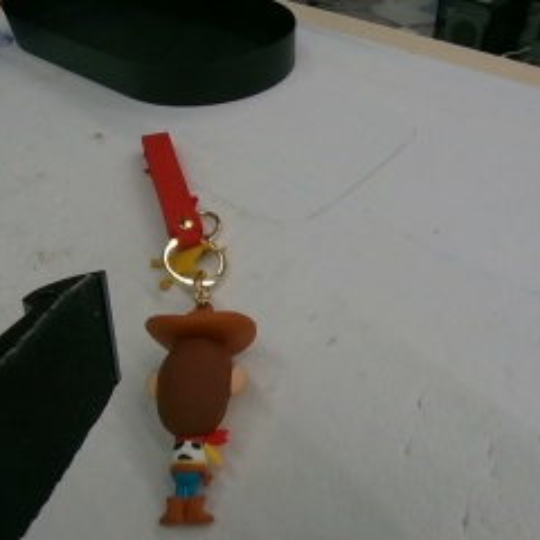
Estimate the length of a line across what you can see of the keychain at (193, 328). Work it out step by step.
Physical size ≈ 3.9 cm
Endpoints: (146, 329), (254, 327)
Size in pixels = √((254 − 146)² + (329 − 327)²) = 108 px
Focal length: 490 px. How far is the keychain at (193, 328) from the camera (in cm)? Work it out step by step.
Depth = focal length × physical size ÷ size in pixels = 490 × 3.9 ÷ 108 = 17.7 cm
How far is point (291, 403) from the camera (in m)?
0.182
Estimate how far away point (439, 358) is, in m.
0.194
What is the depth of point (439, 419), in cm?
17.5
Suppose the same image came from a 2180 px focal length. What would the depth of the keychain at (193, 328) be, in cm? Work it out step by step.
Depth = focal length × physical size ÷ size in pixels = 2180 × 3.9 ÷ 108 = 78.7 cm
